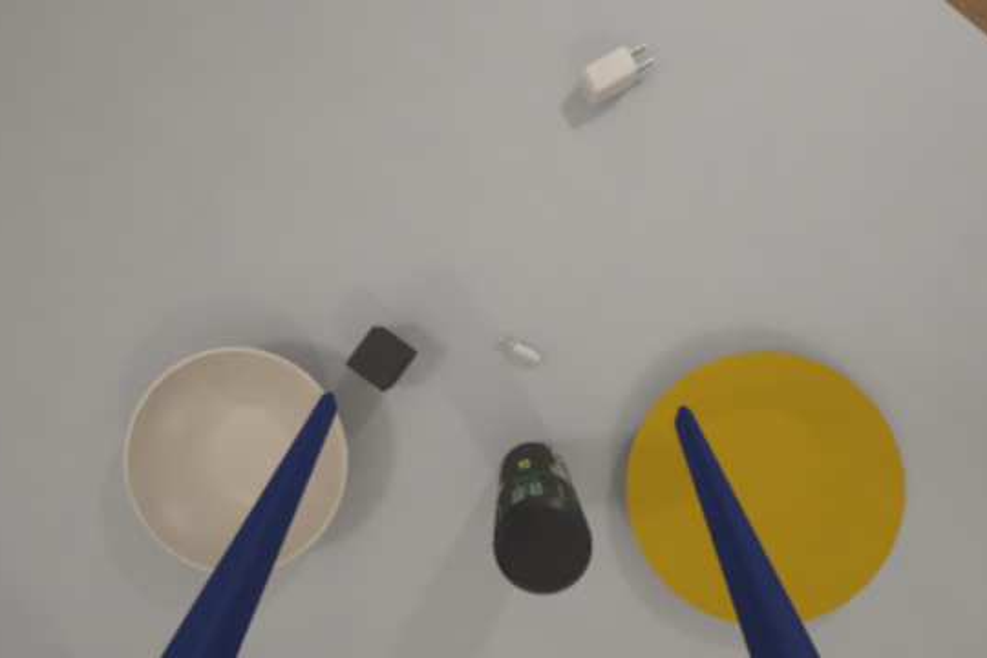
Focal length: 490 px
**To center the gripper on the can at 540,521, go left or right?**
right

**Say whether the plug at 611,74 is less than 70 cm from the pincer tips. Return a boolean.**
true

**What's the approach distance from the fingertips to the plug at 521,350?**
22.2 cm

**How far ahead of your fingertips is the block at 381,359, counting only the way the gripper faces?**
19.6 cm

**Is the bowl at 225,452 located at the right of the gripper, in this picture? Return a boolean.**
false

